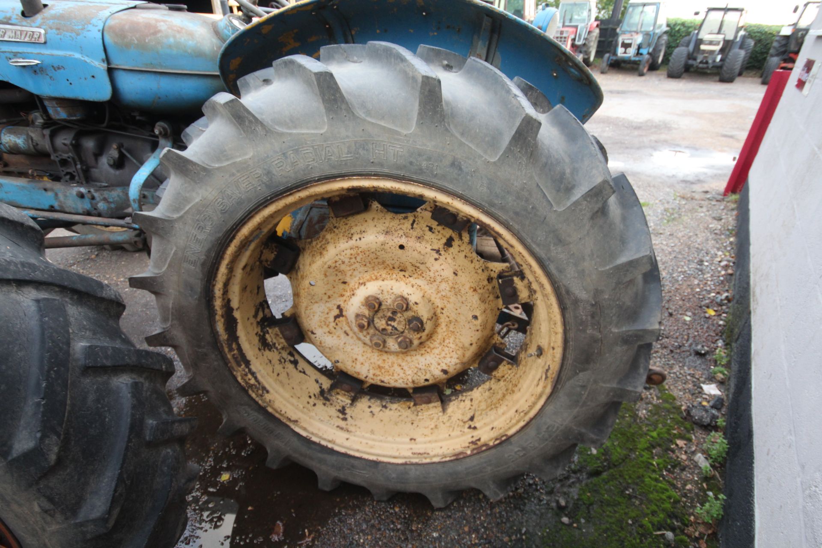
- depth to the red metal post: 4.13 meters
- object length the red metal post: 1.02 meters
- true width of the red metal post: 0.11 meters
